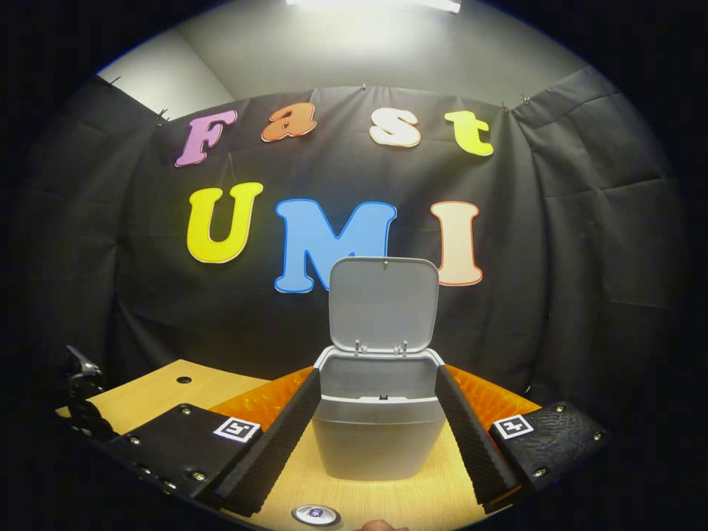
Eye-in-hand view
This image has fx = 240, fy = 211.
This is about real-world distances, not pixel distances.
The spot at (504, 372) lies at a distance from the spot at (430, 281) of about 599mm.
Measured point to point, the spot at (276, 399) and the spot at (263, 277) are 606mm apart.
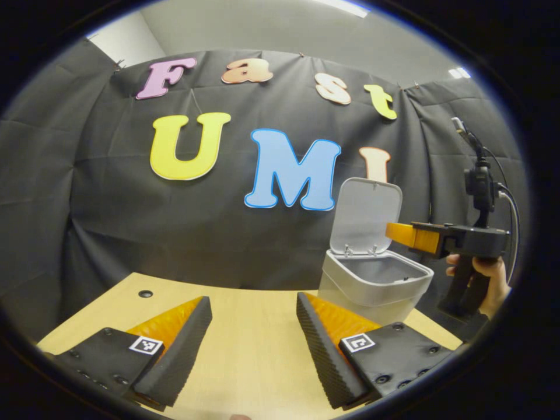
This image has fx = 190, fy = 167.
The spot at (216, 242) lies at a distance from the spot at (204, 189) of about 226mm.
Measured point to point, the spot at (212, 260) and the spot at (262, 337) are 383mm apart.
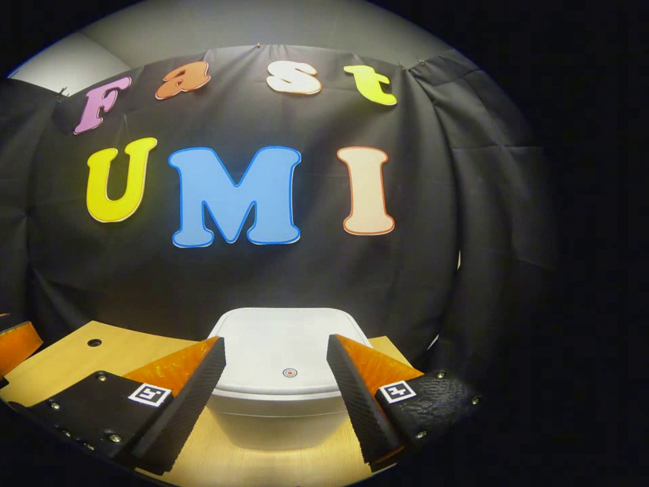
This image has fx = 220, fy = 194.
The spot at (210, 355) lies at a distance from the spot at (207, 344) of about 16mm.
Measured point to point, the spot at (170, 333) and the spot at (237, 118) are 766mm apart.
